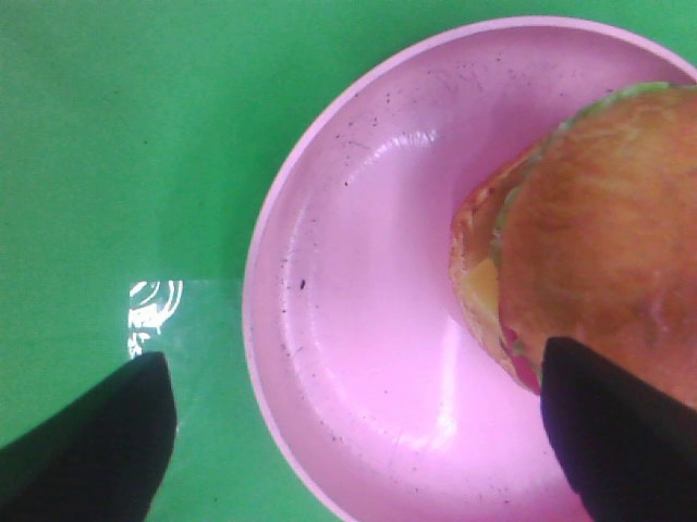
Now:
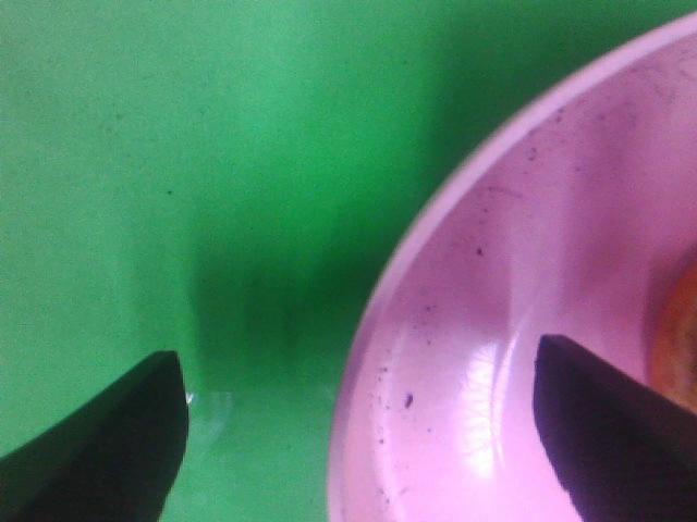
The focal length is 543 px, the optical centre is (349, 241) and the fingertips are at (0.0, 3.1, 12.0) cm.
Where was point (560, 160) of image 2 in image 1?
[391, 126]
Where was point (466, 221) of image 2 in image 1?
[336, 163]
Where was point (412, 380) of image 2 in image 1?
[304, 269]
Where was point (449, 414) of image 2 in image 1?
[331, 295]
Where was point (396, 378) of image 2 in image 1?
[294, 268]
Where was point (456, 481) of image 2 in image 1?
[335, 342]
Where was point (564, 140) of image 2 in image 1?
[394, 114]
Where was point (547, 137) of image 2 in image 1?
[383, 112]
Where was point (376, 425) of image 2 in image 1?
[280, 300]
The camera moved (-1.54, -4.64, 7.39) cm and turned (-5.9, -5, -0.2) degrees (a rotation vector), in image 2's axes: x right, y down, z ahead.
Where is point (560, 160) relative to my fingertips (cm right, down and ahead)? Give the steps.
In image 1: (391, 126)
Lens distortion: small
Without the rotation = (391, 126) rotated by (5.9, 5, 0.2) degrees = (442, 65)
Shift in x = 442 - 560 = -118 px
Pixels from centre = 442 - 349 = 93 px
Depth = (focal length * move right - pixels from centre * move ahead) / shift = (543 * (-1.54) - 93 * 7.39) / (-118) = (-836.22 - 687.27) / (-118) = -1523.49 / (-118) = 12.9 cm
Right of the camera = (x - centre x) * depth / focal length = (560 - 349) * 12.9 / 543 = 5.0 cm
Down from the camera = (y - centre y) * depth / focal length = (160 - 241) * 12.9 / 543 = -1.9 cm
Offset = (right, down, depth) - fingertips = (5.0, -1.9, 12.9) - (0.0, 3.1, 12.0) = (5.0, -5.0, 0.9) cm
If I closed now, would that point be between the fingertips? no
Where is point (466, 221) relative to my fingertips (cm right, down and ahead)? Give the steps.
In image 1: (336, 163)
Lens distortion: small
Without the rotation = (336, 163) rotated by (5.9, 5, 0.2) degrees = (384, 105)
Shift in y = 105 - 221 = -116 px
Pixels from centre = 105 - 241 = -136 px
Depth = (focal length * move down - pixels from centre * move ahead) / shift = (543 * (-4.64) - (-136) * 7.39) / (-116) = (-2519.52 - (-1005.04)) / (-116) = -1514.48 / (-116) = 13.1 cm
Right of the camera = (x - centre x) * depth / focal length = (466 - 349) * 13.1 / 543 = 2.8 cm
Down from the camera = (y - centre y) * depth / focal length = (221 - 241) * 13.1 / 543 = -0.5 cm
Offset = (right, down, depth) - fingertips = (2.8, -0.5, 13.1) - (0.0, 3.1, 12.0) = (2.8, -3.6, 1.1) cm
If I closed now, would that point be between the fingertips? no
